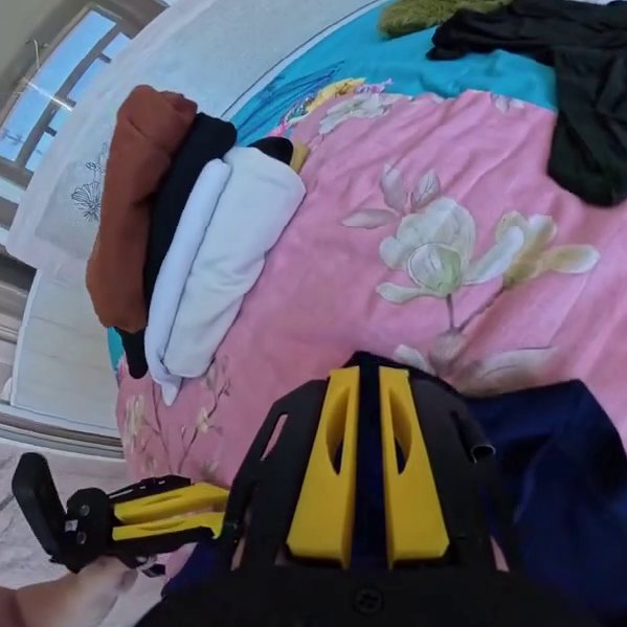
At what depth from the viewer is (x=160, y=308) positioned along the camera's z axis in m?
0.31

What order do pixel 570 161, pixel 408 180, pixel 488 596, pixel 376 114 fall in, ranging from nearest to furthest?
pixel 488 596 → pixel 570 161 → pixel 408 180 → pixel 376 114

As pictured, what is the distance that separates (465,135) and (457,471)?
29.6cm

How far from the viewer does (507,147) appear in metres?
0.20

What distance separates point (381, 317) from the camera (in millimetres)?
218

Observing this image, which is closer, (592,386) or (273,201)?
(592,386)

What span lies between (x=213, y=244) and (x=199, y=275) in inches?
1.45

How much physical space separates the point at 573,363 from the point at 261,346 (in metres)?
0.27

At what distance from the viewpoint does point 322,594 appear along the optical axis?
0.120 ft

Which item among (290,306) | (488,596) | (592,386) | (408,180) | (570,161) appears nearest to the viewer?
(488,596)

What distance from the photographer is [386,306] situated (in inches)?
8.58

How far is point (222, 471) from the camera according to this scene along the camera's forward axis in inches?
10.45

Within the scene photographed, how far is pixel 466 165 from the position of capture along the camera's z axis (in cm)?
21.7

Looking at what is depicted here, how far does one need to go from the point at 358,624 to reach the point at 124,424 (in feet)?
2.13

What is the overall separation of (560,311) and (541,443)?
0.258 ft

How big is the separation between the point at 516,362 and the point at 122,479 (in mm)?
1871

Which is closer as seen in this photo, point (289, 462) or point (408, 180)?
point (289, 462)

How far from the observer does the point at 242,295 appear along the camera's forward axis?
33.8cm

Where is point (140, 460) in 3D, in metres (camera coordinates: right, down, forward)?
(-0.299, 0.223, 0.409)

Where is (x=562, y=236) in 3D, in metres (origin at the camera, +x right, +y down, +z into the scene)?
(0.156, -0.059, 0.143)

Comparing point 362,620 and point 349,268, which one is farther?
point 349,268

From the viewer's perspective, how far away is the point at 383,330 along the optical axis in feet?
0.70

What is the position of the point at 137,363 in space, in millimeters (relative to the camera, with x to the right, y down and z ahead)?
(-240, 57, 361)
